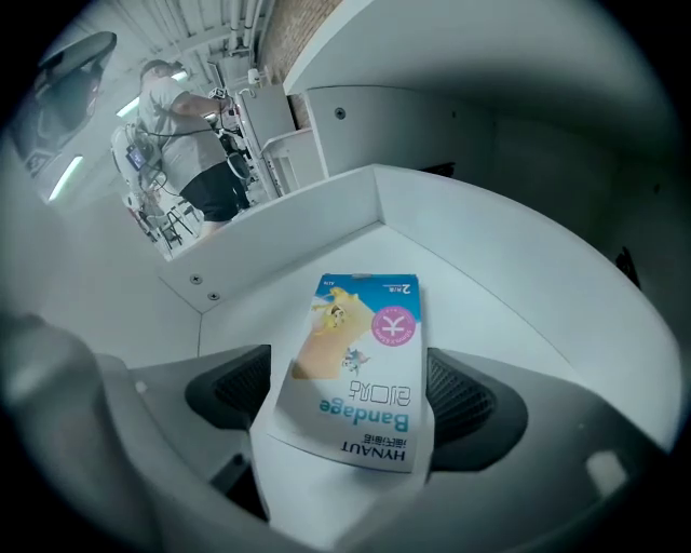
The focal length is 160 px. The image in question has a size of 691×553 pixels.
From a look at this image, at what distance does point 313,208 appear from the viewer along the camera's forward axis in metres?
0.183

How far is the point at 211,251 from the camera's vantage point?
0.145 metres

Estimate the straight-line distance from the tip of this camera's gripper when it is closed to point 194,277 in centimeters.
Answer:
17.7

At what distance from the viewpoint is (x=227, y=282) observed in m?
0.172

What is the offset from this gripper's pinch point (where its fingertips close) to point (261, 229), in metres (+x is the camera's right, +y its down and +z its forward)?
(-0.085, -0.100, 0.058)

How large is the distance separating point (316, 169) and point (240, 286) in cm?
69.6

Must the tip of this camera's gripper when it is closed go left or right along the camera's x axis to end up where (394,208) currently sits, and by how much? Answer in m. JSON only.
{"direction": "right", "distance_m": 0.070}

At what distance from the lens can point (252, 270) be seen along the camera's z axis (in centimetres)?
18.2

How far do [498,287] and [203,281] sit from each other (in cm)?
30.7

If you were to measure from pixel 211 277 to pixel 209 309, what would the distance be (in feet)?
0.168

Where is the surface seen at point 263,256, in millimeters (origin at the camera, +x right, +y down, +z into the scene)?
(-98, -19, 182)

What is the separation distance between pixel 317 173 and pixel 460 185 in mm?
733

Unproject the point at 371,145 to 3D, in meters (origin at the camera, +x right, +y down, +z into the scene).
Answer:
(0.036, -0.178, 0.194)

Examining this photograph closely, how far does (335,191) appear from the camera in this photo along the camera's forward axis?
0.607 ft

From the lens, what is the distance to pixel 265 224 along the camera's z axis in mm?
163

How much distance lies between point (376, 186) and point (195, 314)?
29.2cm

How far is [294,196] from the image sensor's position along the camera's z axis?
164mm

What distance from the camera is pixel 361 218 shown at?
0.223 meters

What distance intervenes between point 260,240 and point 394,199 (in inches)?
6.58

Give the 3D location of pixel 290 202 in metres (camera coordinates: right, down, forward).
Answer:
(-0.060, -0.077, 0.166)

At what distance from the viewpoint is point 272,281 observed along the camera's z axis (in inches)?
7.45
